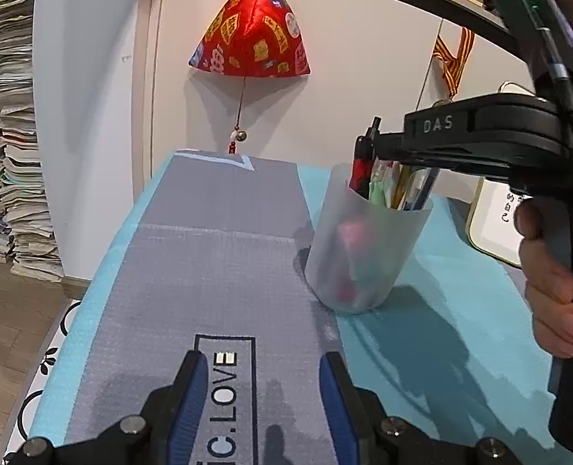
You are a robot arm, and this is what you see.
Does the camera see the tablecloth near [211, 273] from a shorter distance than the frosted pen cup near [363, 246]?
no
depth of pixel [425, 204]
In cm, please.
23.1
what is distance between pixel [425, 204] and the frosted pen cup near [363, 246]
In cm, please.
5.9
